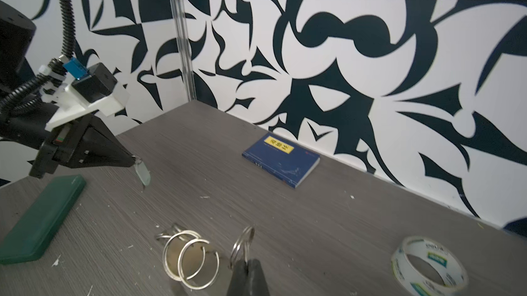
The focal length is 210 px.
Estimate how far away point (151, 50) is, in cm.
78.1
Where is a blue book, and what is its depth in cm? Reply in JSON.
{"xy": [276, 155], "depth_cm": 61.1}
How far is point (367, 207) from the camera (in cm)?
48.7
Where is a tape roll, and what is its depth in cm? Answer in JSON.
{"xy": [435, 293], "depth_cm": 32.1}
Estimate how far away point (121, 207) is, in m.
0.487
